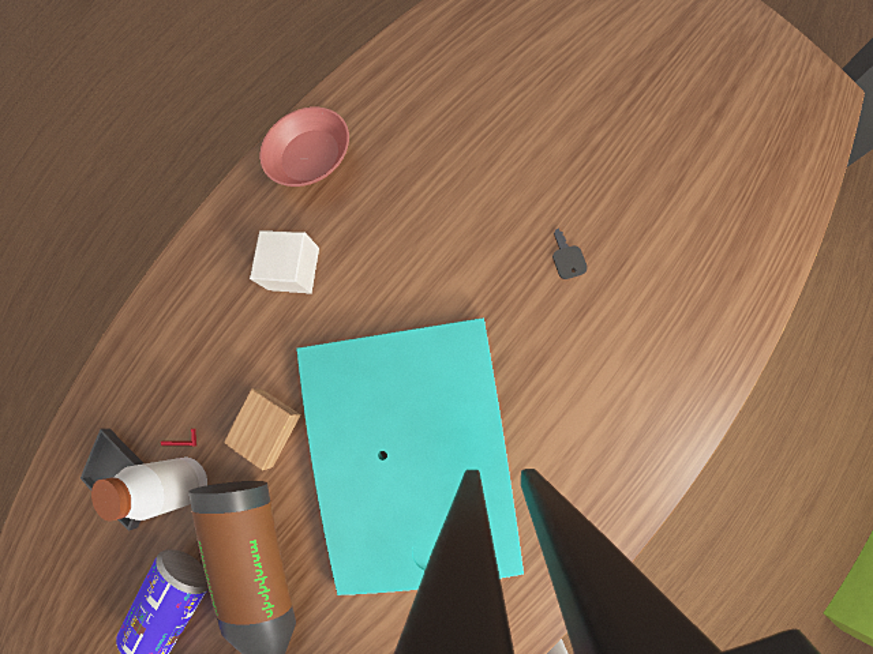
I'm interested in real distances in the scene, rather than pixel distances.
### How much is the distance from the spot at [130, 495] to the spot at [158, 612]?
Around 0.131 metres.

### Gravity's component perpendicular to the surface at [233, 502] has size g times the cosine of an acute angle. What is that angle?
Around 35°.

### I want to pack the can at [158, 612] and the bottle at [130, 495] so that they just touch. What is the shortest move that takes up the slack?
Around 0.043 metres.

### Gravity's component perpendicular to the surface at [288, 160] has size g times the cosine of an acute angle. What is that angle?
Around 2°.

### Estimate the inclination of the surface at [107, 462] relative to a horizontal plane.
Around 0°.

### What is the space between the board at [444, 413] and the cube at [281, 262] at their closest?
Around 0.046 metres.

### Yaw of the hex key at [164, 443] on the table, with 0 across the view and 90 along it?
Around 5°.

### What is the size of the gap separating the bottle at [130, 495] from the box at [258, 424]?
Around 0.044 metres.

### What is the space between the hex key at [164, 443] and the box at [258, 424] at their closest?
Around 0.041 metres.

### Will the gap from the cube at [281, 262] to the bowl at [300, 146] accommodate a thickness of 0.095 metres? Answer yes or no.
No.

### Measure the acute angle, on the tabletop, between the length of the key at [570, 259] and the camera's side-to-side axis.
Around 73°.

